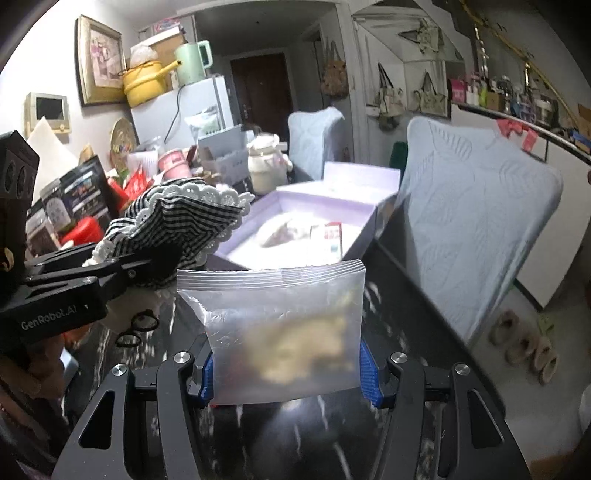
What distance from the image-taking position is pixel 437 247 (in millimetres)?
457

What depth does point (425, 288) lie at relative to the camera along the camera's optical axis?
47.6 centimetres

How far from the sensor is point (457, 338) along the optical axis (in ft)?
0.687

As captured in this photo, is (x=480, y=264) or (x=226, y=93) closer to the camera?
(x=480, y=264)

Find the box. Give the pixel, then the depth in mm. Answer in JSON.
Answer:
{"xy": [355, 217], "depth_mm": 402}

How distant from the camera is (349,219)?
0.411 meters

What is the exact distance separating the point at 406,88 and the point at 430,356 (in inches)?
94.39

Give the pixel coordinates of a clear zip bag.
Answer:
(281, 329)

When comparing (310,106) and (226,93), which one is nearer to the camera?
(226,93)

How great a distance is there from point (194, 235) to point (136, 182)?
0.605 meters

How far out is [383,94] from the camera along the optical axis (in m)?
1.528

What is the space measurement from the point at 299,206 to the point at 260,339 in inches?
15.74

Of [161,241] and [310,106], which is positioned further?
[310,106]

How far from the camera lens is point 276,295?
3.80 inches

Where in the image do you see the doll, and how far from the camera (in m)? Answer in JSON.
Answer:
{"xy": [177, 221], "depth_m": 0.124}

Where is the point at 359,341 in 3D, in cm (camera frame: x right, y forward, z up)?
(2.9, 8.8, -3.8)

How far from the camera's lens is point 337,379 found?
0.086 meters

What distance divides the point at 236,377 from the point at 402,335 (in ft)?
0.722

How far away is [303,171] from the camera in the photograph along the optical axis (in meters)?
0.742

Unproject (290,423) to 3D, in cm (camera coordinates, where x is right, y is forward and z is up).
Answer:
(-0.1, 17.6, -16.7)
